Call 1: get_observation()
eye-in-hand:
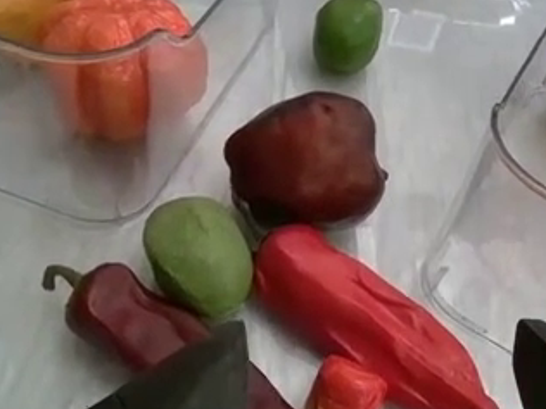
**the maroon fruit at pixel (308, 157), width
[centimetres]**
7 cm

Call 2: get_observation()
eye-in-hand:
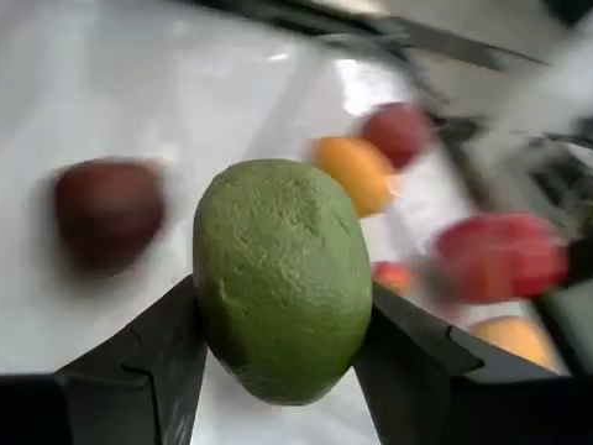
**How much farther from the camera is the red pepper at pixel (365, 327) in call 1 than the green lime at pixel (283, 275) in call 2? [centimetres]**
16 cm

